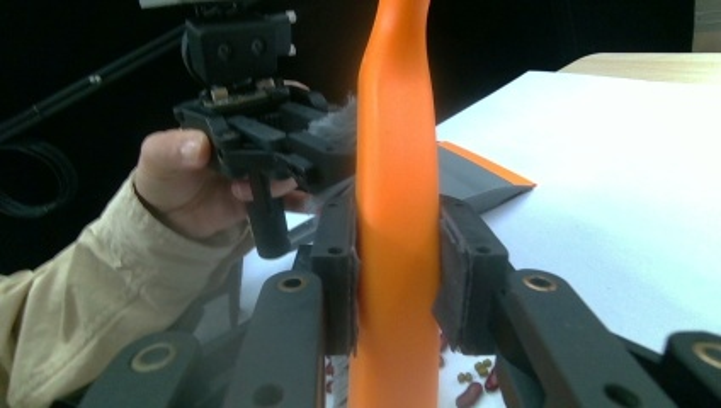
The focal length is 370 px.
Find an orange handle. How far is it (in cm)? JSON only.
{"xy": [393, 364], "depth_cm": 8.6}
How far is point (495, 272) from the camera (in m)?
0.07
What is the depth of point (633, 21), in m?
0.97
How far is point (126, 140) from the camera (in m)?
0.91
